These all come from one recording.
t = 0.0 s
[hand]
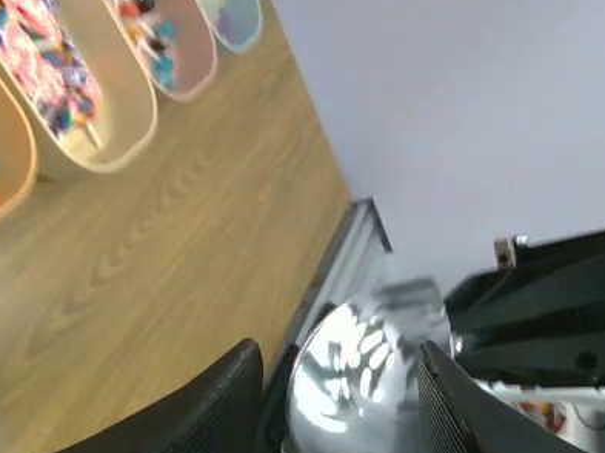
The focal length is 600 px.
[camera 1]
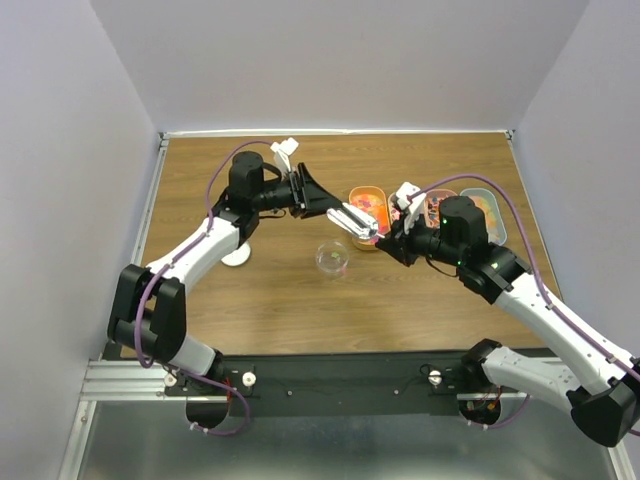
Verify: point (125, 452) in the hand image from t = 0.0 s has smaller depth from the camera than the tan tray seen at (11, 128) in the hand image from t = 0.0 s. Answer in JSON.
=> {"result": true}
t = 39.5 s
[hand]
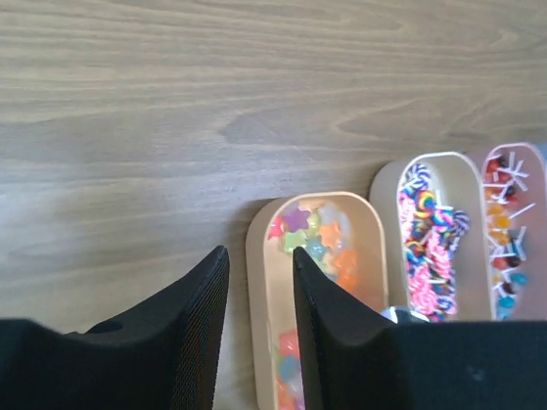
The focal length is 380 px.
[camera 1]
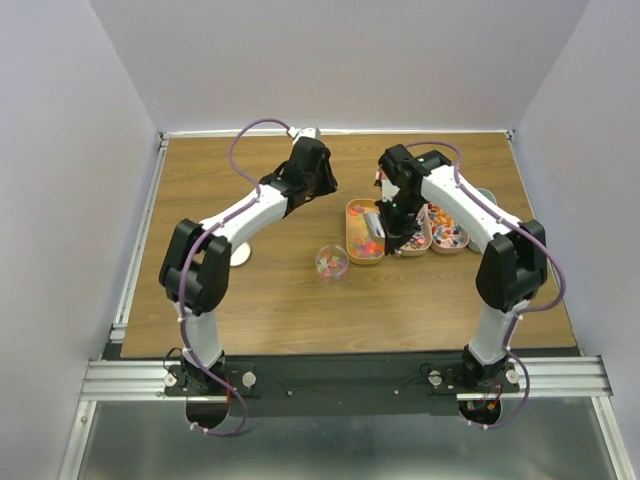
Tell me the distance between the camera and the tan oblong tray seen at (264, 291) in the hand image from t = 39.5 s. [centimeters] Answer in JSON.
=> {"result_cm": 26.2}
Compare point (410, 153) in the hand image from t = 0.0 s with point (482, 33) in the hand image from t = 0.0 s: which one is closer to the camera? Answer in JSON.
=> {"result": "point (482, 33) in the hand image from t = 0.0 s"}
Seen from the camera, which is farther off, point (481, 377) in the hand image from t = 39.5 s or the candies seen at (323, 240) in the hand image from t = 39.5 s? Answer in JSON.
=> {"result": "candies seen at (323, 240) in the hand image from t = 39.5 s"}
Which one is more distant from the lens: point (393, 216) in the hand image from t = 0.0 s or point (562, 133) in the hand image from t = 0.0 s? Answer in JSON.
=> {"result": "point (393, 216) in the hand image from t = 0.0 s"}
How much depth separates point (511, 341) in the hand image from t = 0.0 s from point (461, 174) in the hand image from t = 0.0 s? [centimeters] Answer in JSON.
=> {"result_cm": 52.5}
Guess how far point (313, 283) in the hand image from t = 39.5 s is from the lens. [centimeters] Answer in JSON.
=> {"result_cm": 10.3}
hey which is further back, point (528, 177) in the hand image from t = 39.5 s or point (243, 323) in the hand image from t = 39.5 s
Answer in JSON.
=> {"result": "point (528, 177) in the hand image from t = 39.5 s"}
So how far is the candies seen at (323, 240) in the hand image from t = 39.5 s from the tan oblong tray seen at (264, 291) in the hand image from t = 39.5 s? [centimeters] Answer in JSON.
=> {"result_cm": 7.6}
